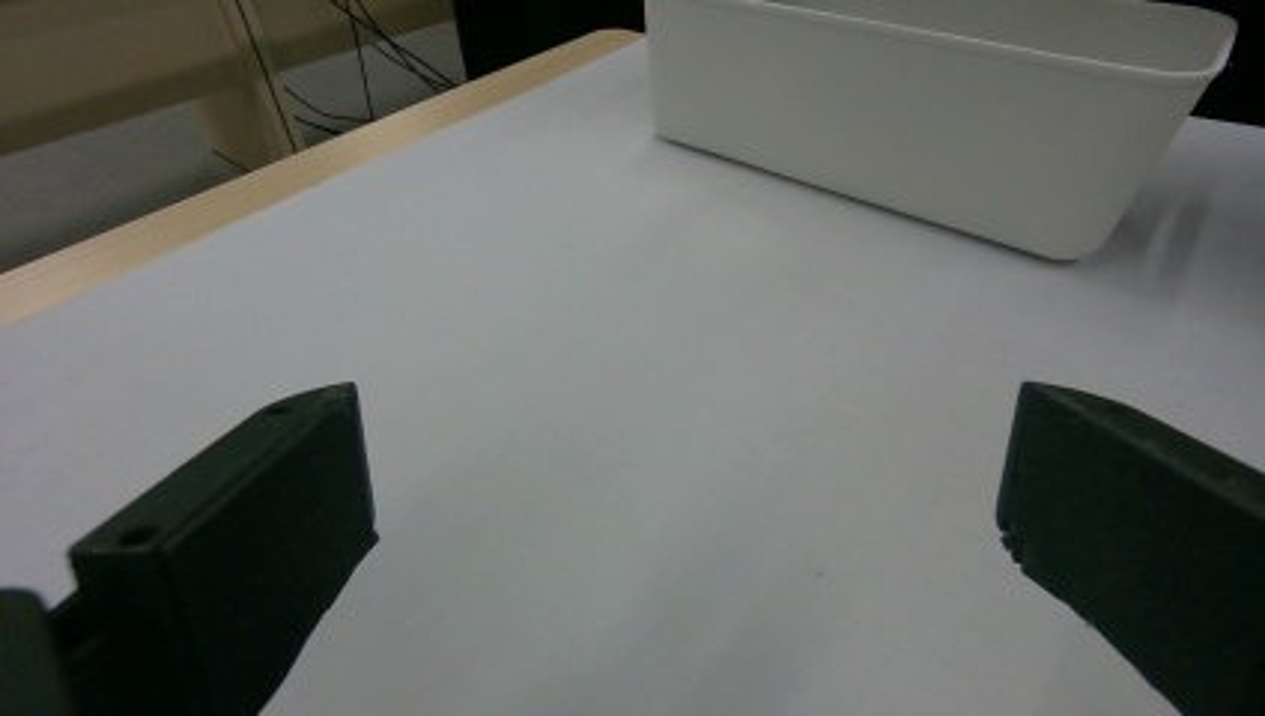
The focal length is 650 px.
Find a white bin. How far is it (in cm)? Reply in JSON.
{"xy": [983, 111], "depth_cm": 29.4}
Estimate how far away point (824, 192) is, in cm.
38.0
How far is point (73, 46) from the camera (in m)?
1.217
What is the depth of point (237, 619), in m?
0.063
